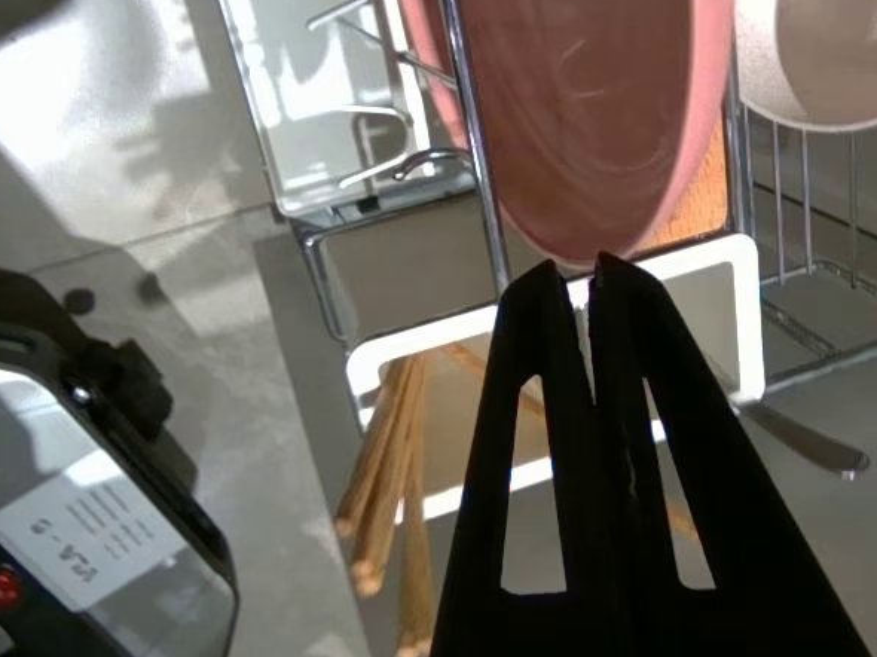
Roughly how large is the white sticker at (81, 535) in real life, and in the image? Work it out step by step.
Actual size: about 9.5 cm
Edges: (27, 568), (144, 498)
Size in the image = sqrt((144 - 27)^2 + (568 - 498)^2) = 136 px
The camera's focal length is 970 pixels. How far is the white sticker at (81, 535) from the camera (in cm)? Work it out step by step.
Depth = focal length * actual size / size in the image = 970 * 9.5 / 136 = 67.8 cm
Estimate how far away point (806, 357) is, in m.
0.420
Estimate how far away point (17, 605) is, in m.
0.688
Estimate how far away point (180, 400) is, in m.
0.929
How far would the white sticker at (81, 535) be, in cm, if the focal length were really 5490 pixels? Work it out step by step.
Depth = focal length * actual size / size in the image = 5490 * 9.5 / 136 = 383.5 cm
